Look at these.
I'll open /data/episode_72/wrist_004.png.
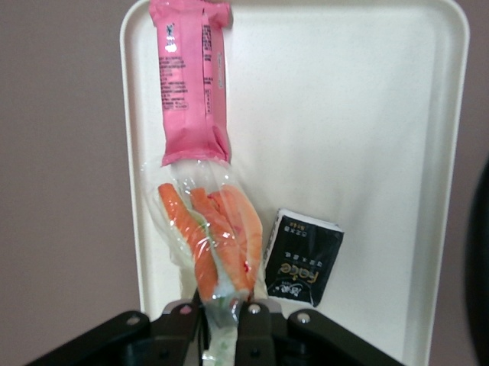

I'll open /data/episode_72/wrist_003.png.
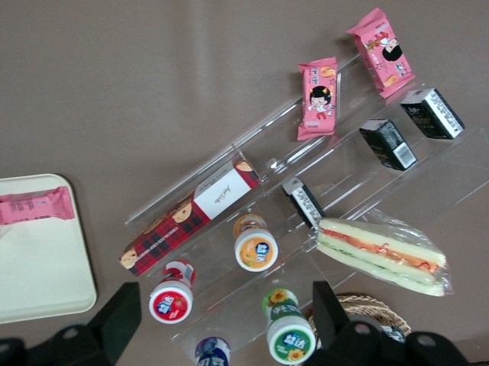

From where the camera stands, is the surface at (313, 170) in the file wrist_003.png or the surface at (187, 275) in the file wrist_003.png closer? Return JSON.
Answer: {"result": "surface at (187, 275) in the file wrist_003.png"}
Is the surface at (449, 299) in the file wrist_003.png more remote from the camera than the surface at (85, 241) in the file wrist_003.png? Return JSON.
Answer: {"result": true}
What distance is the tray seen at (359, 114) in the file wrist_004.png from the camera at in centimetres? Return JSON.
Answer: {"result_cm": 24.2}
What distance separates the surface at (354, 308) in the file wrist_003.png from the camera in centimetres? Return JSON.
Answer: {"result_cm": 54.7}
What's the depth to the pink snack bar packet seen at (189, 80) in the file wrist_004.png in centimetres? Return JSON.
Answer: {"result_cm": 20.1}
